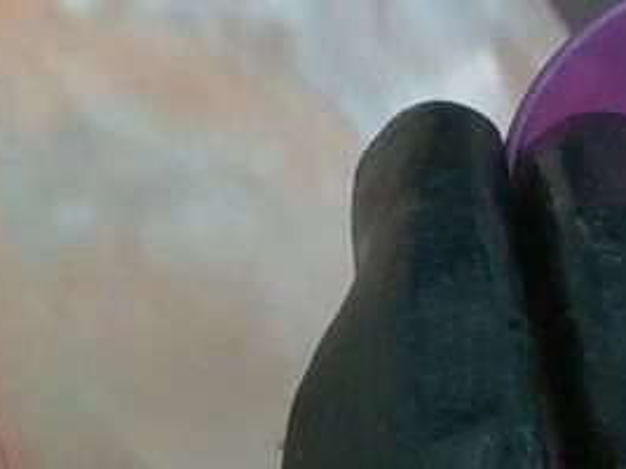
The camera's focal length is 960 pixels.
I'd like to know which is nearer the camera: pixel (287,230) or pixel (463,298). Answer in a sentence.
When pixel (287,230) and pixel (463,298) are compared by distance to the camera, the closer is pixel (463,298).
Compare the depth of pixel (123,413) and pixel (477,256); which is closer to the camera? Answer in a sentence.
Between pixel (123,413) and pixel (477,256), the one that comes first in depth is pixel (477,256).
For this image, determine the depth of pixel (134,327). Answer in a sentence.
The z-distance from the camera to pixel (134,327) is 19.7 centimetres.
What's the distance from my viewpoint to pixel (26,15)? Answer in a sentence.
The distance between the camera and pixel (26,15) comes out to 23.6 centimetres.
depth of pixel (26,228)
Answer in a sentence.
Pixel (26,228) sits 20.8 centimetres from the camera.
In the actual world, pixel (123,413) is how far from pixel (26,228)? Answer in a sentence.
From pixel (123,413) to pixel (26,228) it is 4.6 centimetres.
